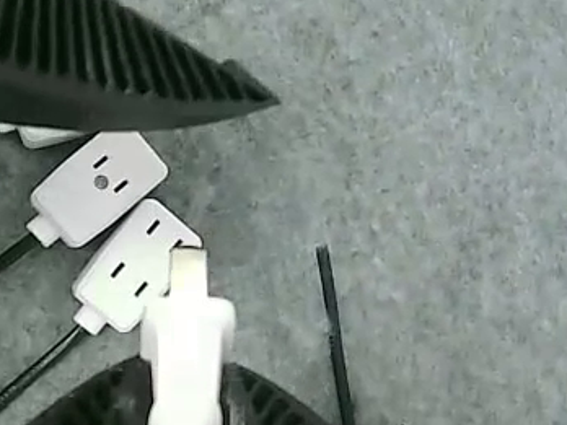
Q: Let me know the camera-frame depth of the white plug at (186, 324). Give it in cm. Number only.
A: 13.7
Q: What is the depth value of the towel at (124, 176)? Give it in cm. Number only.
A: Not in this picture.
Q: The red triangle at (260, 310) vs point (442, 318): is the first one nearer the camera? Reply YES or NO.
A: Not in the image.
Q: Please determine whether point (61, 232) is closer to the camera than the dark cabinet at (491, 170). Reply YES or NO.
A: No dark cabinet visible.
